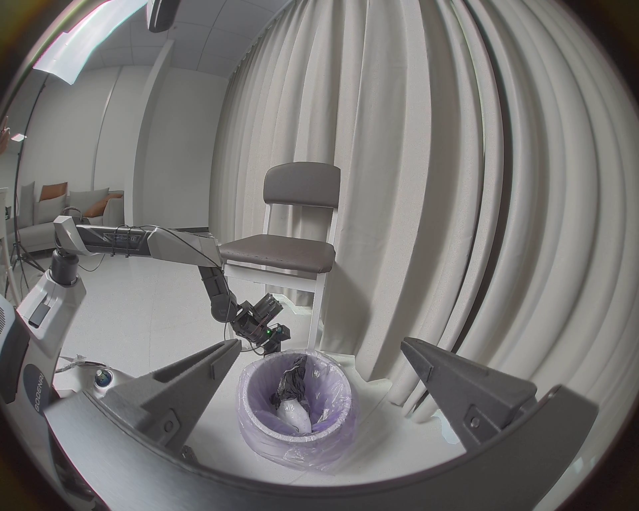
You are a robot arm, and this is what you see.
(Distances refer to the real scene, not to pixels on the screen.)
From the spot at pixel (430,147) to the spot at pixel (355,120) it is 25.6 centimeters.
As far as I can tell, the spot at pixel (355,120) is 44.8 centimeters from the camera.
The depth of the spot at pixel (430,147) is 32.5 centimeters.
